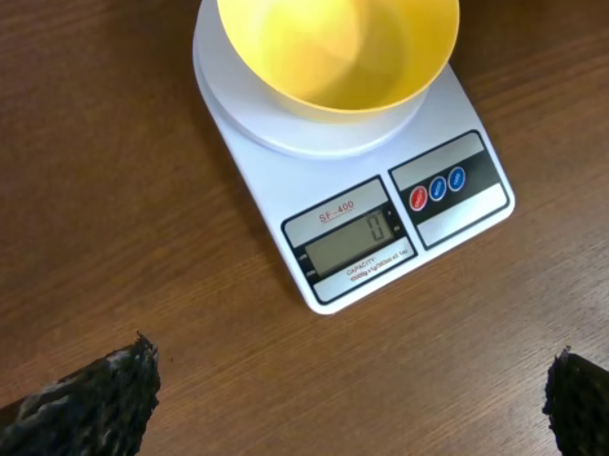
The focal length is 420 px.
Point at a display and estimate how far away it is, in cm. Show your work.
Pixel: (366, 231)
Edge pixels: (311, 262), (385, 222)
Size in the image = √((385 - 311)² + (262 - 222)²) = 84 px
True size ≈ 5.1 cm
Depth = focal length · true size / size in the image = 420 · 5.1 / 84 = 25.5 cm
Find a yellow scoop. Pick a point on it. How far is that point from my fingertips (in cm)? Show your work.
Where the fingertips would meet: pixel (355, 372), depth ≈ 9.5 cm
Yellow scoop: pixel (347, 48), depth ≈ 24.3 cm
Ahead = object depth - fingertip depth = 24.3 - 9.5 = 14.8 cm
Right of the fingertips ≈ -0.7 cm
Down from the fingertips ≈ -13.6 cm
Total distance = √(ahead² + right² + down²) = √(14.8² + (-0.7)² + (-13.6)²) = 20.1 cm
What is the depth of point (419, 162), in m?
0.264
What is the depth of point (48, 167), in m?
0.250
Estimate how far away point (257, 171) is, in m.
0.246
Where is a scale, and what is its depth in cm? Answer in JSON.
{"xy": [380, 189], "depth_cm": 25.8}
